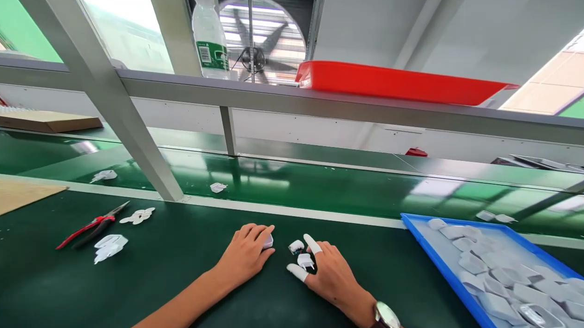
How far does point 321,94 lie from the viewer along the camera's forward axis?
26.8 cm

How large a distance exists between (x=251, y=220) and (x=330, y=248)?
236 millimetres

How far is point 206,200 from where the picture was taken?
50.4cm

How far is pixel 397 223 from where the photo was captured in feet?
1.57

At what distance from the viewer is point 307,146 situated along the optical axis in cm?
199.9

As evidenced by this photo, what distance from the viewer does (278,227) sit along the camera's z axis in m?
0.41

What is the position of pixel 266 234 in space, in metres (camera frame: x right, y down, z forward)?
(-0.061, 0.225, 0.351)

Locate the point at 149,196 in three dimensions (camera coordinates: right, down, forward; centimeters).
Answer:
(-49.2, 14.8, 50.6)

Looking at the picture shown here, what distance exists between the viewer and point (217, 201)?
501mm

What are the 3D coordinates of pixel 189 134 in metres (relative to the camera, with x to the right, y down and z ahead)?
(-1.012, -0.377, 1.447)

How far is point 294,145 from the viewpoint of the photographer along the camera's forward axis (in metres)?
1.95

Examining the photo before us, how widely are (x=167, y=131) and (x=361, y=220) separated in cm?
168.1

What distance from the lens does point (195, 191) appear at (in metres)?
0.55

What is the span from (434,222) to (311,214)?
409 millimetres

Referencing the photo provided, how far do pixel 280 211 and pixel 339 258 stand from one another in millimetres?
223

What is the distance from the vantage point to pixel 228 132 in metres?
0.77
